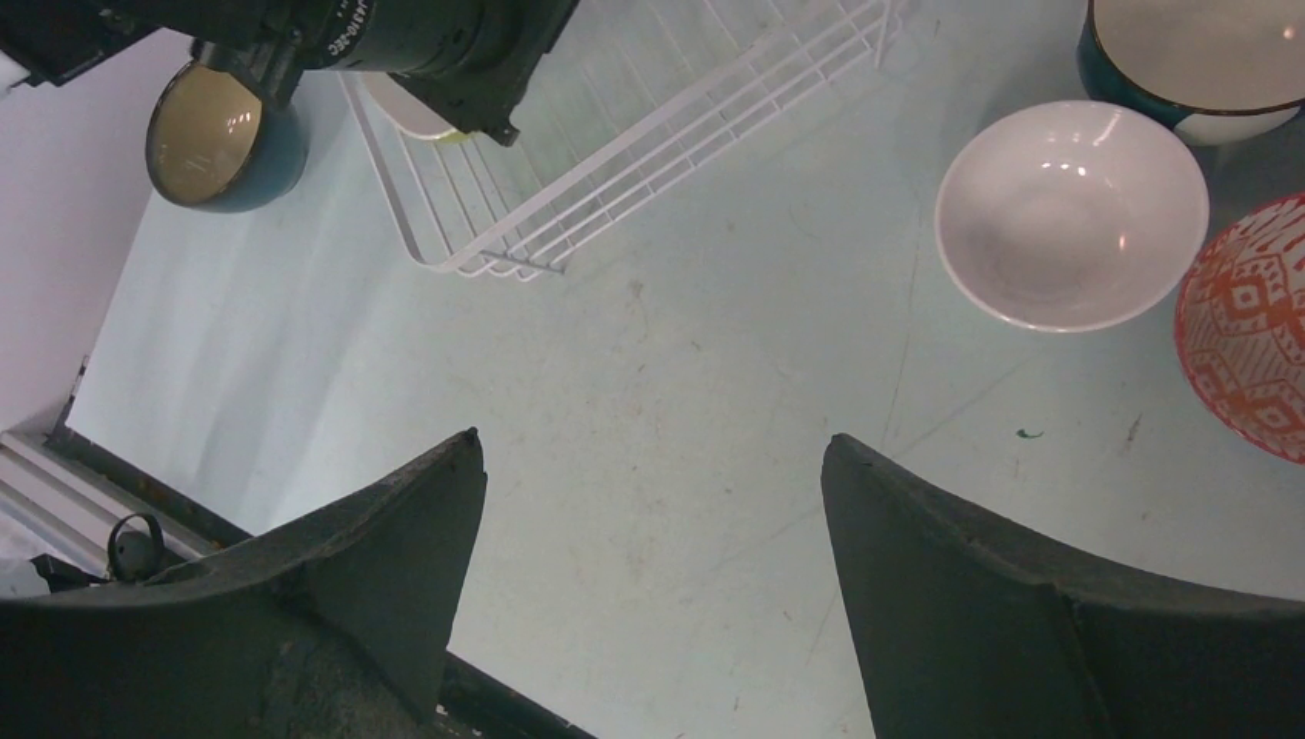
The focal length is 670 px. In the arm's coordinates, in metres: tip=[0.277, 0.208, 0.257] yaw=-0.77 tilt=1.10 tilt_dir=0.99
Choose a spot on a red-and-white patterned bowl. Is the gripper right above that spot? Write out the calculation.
Red-and-white patterned bowl: pixel (1239, 324)
Where the gripper would land: (806, 470)
Offset right in the image ≈ 0.205 m
Offset up in the image ≈ 0.065 m
Image right, in the arm's axes = (cos(yaw), sin(yaw)) = (cos(-0.77), sin(-0.77)) = (0.718, -0.696)
Image up, in the arm's axes = (-sin(yaw), cos(yaw)) = (0.696, 0.718)
Move = offset right × image right + offset up × image up = 0.205 × (0.718, -0.696) + 0.065 × (0.696, 0.718) = (0.192, -0.096) m
Goal = tip + move = (0.277, 0.208) + (0.192, -0.096) = (0.469, 0.112) m
Length of the move = √(0.192² + (-0.096)²) = 0.215 m
Lined up (within 0.02 m)? 0.215 ≥ 0.02, so no
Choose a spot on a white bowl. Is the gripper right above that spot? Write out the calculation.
White bowl: pixel (1071, 216)
Where the gripper would land: (806, 470)
Offset right in the image ≈ 0.144 m
Offset up in the image ≈ 0.129 m
Image right, in the arm's axes = (cos(yaw), sin(yaw)) = (cos(-0.77), sin(-0.77)) = (0.718, -0.696)
Image up, in the arm's axes = (-sin(yaw), cos(yaw)) = (0.696, 0.718)
Move = offset right × image right + offset up × image up = 0.144 × (0.718, -0.696) + 0.129 × (0.696, 0.718) = (0.193, -0.008) m
Goal = tip + move = (0.277, 0.208) + (0.193, -0.008) = (0.470, 0.200) m
Length of the move = √(0.193² + (-0.008)²) = 0.193 m
Lined up (within 0.02 m)? 0.193 ≥ 0.02, so no
